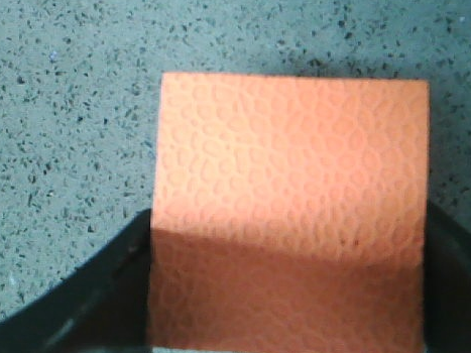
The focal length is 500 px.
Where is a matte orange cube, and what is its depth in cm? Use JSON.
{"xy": [291, 187], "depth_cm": 10.7}
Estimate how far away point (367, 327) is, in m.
0.10
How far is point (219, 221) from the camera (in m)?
0.11
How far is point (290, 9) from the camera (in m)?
0.18
